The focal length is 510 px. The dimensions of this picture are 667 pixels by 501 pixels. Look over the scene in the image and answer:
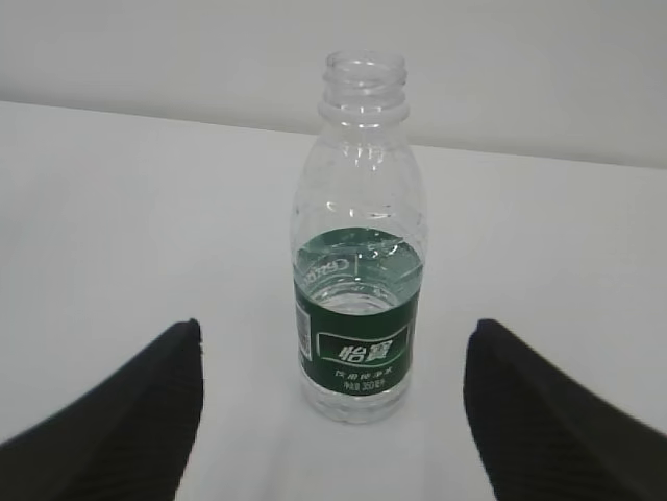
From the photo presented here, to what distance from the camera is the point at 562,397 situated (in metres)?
0.08

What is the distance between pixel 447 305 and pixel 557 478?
0.24 metres

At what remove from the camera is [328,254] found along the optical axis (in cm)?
18.8

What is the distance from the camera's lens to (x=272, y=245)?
1.190 feet

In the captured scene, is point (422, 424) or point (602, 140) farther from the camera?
point (602, 140)

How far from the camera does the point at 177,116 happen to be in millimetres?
550

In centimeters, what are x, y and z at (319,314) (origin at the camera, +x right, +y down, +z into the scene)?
(-0.6, 3.3, 20.1)

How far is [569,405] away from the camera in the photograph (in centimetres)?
8.0

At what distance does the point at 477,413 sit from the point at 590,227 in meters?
0.32

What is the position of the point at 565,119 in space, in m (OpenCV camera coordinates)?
(0.211, -0.103, 0.474)

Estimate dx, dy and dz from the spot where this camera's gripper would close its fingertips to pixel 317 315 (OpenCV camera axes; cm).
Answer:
(-0.6, 0.8, 8.1)

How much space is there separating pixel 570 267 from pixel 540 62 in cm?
19.8

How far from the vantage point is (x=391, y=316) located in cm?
20.1

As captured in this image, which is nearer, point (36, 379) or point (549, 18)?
point (36, 379)

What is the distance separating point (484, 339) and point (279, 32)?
1.403 ft

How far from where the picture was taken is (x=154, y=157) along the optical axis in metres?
0.46

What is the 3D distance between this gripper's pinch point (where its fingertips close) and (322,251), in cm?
6.9

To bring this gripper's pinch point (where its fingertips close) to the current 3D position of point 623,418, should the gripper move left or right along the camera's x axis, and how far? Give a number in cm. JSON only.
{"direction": "right", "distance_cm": 4.4}

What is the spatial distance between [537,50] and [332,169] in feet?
1.11

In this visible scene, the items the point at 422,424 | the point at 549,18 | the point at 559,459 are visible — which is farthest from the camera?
the point at 549,18

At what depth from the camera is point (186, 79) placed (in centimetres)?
52.1

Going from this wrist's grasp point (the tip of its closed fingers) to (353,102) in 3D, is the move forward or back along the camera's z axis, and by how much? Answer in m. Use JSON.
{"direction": "forward", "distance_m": 0.051}

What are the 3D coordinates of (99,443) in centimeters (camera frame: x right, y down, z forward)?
(-3.3, 2.9, 7.2)

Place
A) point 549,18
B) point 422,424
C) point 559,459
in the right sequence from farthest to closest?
point 549,18, point 422,424, point 559,459

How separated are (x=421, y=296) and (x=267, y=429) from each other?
0.418 ft

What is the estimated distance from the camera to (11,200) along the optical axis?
15.73 inches
